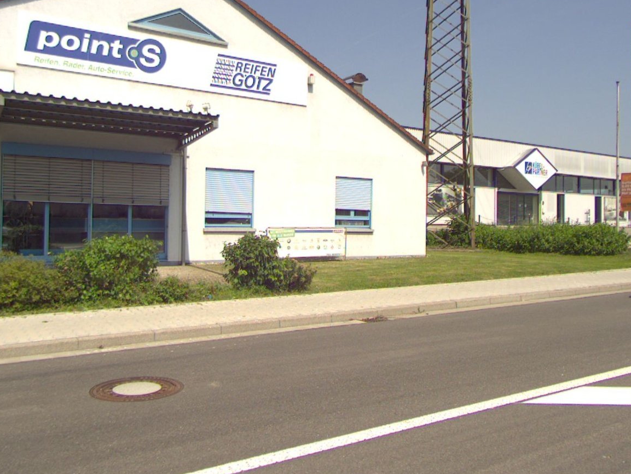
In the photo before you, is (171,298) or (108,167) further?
(108,167)

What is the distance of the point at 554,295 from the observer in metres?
12.1

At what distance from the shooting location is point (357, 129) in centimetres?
1953

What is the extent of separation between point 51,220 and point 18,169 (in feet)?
8.81

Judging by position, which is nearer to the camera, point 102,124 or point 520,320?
point 520,320

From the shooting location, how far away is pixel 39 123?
1303cm

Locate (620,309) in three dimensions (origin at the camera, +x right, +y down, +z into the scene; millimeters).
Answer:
(5297, 1192, 10217)

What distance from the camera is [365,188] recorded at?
19957 millimetres

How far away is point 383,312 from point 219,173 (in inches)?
339

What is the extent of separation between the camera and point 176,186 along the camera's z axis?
15407mm

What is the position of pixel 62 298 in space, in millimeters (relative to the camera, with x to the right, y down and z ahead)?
(-4153, 974, 8510)

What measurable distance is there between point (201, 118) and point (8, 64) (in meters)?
4.97

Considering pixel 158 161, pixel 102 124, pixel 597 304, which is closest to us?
pixel 597 304

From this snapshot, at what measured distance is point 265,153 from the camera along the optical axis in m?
17.2

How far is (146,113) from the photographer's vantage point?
13079mm

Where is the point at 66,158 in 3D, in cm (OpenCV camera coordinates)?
(-653, -197, 1342)

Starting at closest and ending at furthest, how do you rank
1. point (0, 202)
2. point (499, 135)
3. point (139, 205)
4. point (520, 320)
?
point (520, 320), point (0, 202), point (139, 205), point (499, 135)

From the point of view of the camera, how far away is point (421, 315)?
360 inches

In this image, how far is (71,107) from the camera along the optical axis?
11.9 metres

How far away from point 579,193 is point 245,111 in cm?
4417

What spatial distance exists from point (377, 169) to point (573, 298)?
9.72 m

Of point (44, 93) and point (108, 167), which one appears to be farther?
point (108, 167)

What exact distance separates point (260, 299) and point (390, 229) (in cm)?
1177
